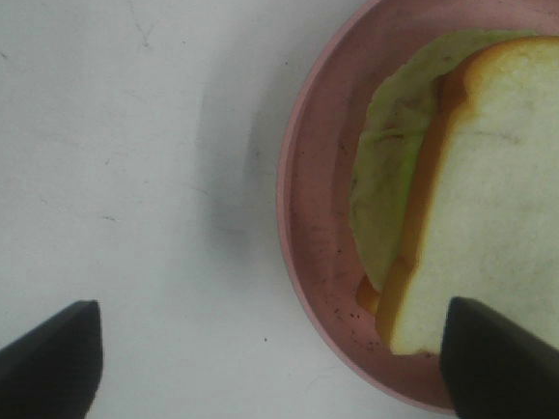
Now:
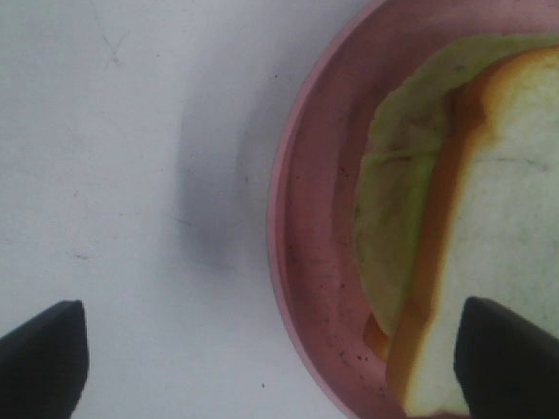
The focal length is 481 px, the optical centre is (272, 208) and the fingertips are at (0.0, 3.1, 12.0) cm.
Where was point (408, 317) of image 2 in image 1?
[396, 267]
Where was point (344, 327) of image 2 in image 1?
[339, 288]
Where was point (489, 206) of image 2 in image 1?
[467, 172]
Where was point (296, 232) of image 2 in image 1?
[300, 202]
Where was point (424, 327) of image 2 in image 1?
[409, 276]
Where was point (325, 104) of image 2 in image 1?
[330, 87]
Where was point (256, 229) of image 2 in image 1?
[265, 198]
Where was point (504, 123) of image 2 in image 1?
[482, 101]
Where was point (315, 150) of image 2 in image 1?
[319, 127]
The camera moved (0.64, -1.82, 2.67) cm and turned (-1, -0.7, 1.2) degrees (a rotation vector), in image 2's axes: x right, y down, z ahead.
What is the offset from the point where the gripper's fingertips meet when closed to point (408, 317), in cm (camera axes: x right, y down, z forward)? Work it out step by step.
In image 1: (396, 267)
Lens distortion: small
Without the rotation = (396, 267) rotated by (1, 0.7, -1.2) degrees = (403, 256)
Disparity in y = 256 − 317 = -61 px
Pixels from centre = 256 − 208 = 48 px
Depth = (focal length × move down − pixels from centre × move ahead) / disparity = (481 × (-1.82) − 48 × 2.67) / (-61) = (-875.42 − 128.16) / (-61) = -1003.58 / (-61) = 16.5 cm
Right of the camera = (x − centre x) × depth / focal length = (408 − 272) × 16.5 / 481 = 4.7 cm
Down from the camera = (y − centre y) × depth / focal length = (317 − 208) × 16.5 / 481 = 3.7 cm
Offset = (right, down, depth) − fingertips = (4.7, 3.7, 16.5) − (0.0, 3.1, 12.0) = (4.7, 0.6, 4.5) cm
Between the fingers? no
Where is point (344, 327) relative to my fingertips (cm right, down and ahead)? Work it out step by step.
In image 1: (339, 288)
Lens distortion: small
Without the rotation = (339, 288) rotated by (1, 0.7, -1.2) degrees = (346, 278)
Disparity in y = 278 − 327 = -49 px
Pixels from centre = 278 − 208 = 70 px
Depth = (focal length × move down − pixels from centre × move ahead) / disparity = (481 × (-1.82) − 70 × 2.67) / (-49) = (-875.42 − 186.9) / (-49) = -1062.32 / (-49) = 21.7 cm
Right of the camera = (x − centre x) × depth / focal length = (344 − 272) × 21.7 / 481 = 3.2 cm
Down from the camera = (y − centre y) × depth / focal length = (327 − 208) × 21.7 / 481 = 5.4 cm
Offset = (right, down, depth) − fingertips = (3.2, 5.4, 21.7) − (0.0, 3.1, 12.0) = (3.2, 2.3, 9.7) cm
Between the fingers? no
